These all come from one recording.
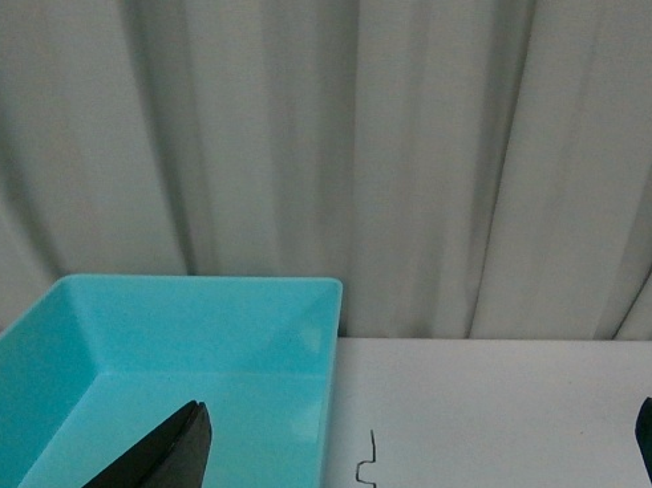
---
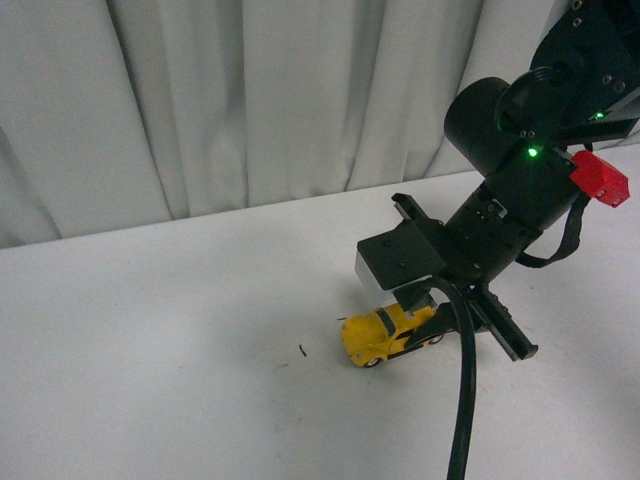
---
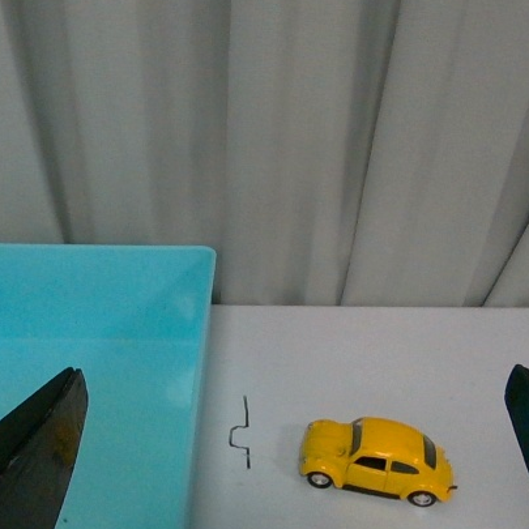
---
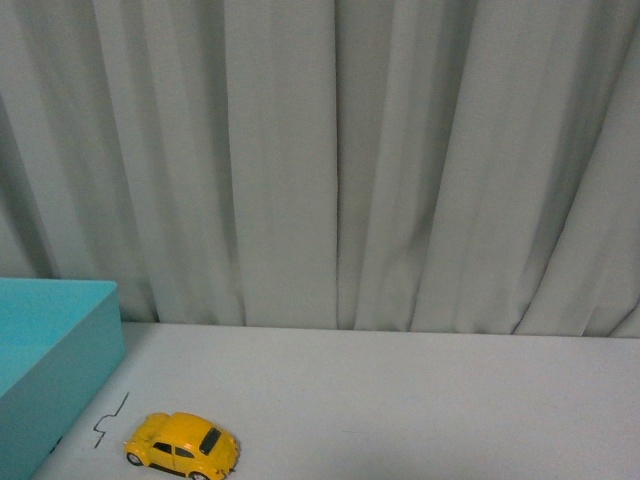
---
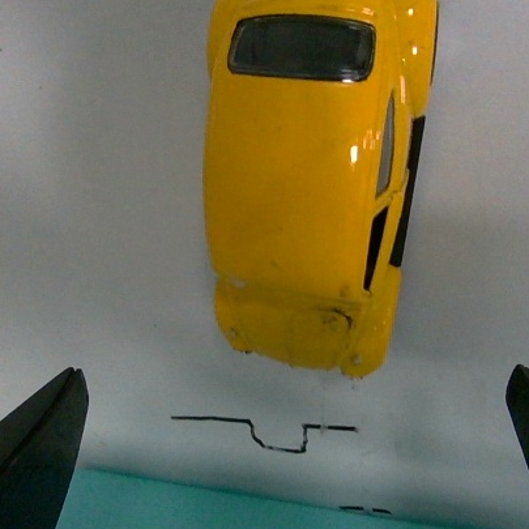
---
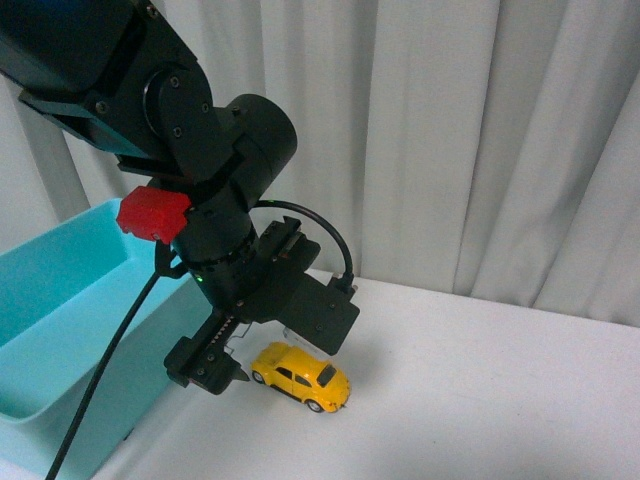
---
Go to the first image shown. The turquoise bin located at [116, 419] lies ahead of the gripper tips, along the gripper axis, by 25.4cm.
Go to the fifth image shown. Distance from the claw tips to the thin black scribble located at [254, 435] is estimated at 10.4cm.
